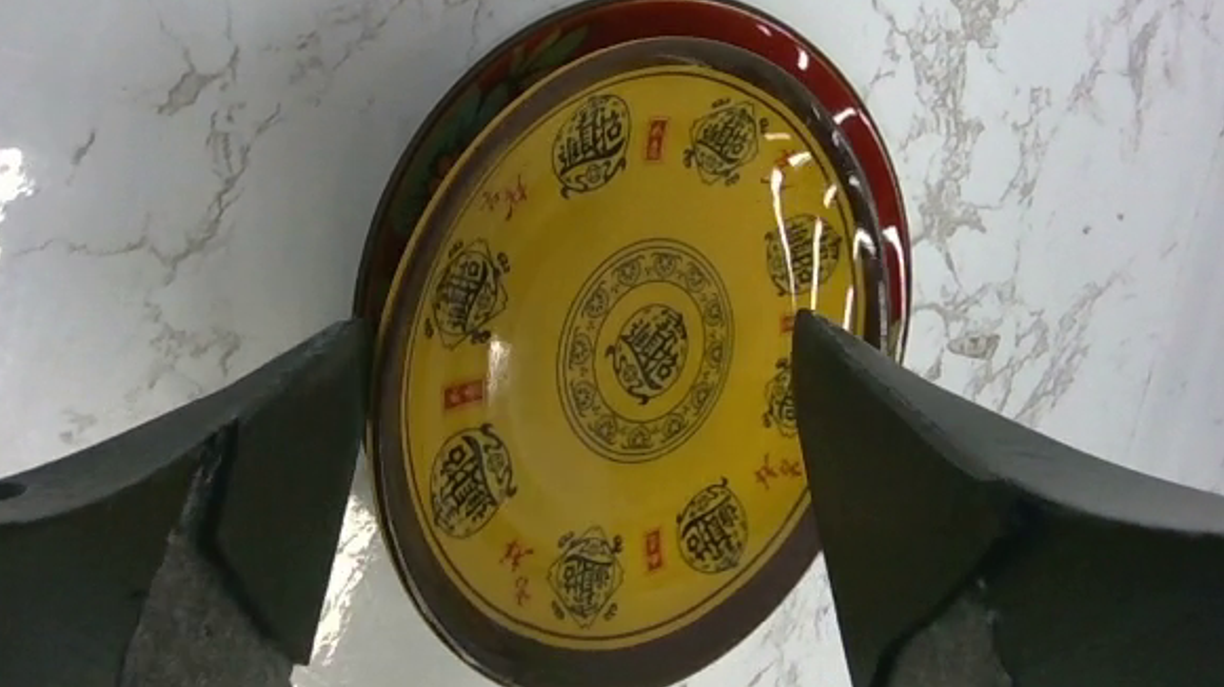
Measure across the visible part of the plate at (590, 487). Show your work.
Physical size ≈ 15.0 cm
Edges: (512, 685), (733, 46)
Apparent size = √((733 − 512)² + (685 − 46)²) = 676 px
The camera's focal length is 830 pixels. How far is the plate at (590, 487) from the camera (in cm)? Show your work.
Distance = focal length × physical size ÷ apparent size = 830 × 15.0 ÷ 676 = 18.4 cm
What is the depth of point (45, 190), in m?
0.154
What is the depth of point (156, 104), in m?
0.162
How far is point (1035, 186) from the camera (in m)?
0.293
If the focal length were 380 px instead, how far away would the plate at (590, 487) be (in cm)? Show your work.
Distance = focal length × physical size ÷ apparent size = 380 × 15.0 ÷ 676 = 8.4 cm
